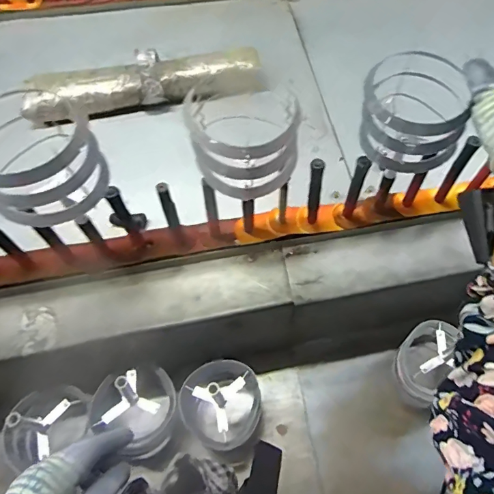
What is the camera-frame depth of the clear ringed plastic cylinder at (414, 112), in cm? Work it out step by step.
Opposite edges: (414, 51), (414, 174)
Actual size parallel to the image plane ~ 13.6 cm
Size in the image = 174 - 51 = 123 px
Focal length ~ 420 px
Depth = focal length * actual size / size in the image = 420 * 13.6 / 123 = 46.4 cm
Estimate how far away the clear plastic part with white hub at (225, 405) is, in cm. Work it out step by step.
Opposite edges: (220, 359), (220, 452)
Actual size parallel to the image plane ~ 13.8 cm
Size in the image = 452 - 359 = 93 px
Depth = focal length * actual size / size in the image = 420 * 13.8 / 93 = 62.3 cm
